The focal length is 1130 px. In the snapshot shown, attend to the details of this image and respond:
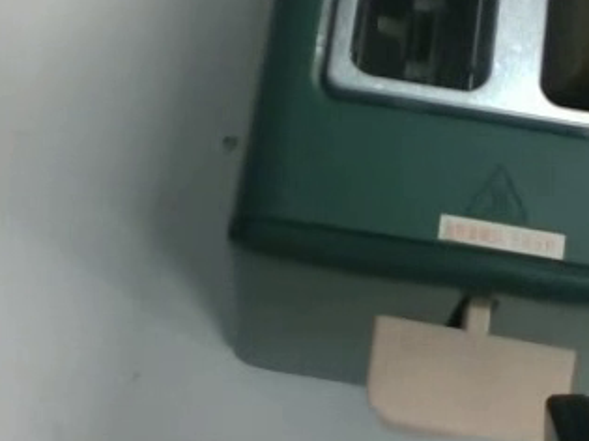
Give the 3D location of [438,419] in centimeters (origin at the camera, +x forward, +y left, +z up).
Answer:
(26.6, -3.4, -4.8)

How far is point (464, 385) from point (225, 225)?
0.611ft

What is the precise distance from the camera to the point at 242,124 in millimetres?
450

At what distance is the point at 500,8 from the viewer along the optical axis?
0.28 meters

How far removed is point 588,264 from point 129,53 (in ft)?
0.82

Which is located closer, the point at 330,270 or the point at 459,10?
the point at 330,270

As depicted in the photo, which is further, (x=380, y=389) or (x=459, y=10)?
(x=459, y=10)

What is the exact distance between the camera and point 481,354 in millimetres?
269

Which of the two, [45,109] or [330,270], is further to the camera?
[45,109]

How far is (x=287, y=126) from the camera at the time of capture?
0.27 metres

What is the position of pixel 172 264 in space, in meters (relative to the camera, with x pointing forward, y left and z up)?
(0.431, 0.045, -0.017)

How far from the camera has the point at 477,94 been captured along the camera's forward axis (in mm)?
276

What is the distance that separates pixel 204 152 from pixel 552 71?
0.17 m

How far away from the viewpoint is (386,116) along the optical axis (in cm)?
27.3

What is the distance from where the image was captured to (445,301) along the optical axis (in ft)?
0.92

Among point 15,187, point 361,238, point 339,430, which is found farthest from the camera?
point 15,187

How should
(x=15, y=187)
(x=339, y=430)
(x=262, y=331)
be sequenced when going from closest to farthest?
(x=262, y=331), (x=339, y=430), (x=15, y=187)

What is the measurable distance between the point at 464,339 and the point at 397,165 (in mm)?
45

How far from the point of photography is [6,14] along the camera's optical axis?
0.46 m

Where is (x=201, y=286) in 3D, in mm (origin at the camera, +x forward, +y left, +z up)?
(429, 35, -25)

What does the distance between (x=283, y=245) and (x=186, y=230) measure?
0.565ft

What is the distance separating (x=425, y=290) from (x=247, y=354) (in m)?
0.13

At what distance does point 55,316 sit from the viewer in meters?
0.42
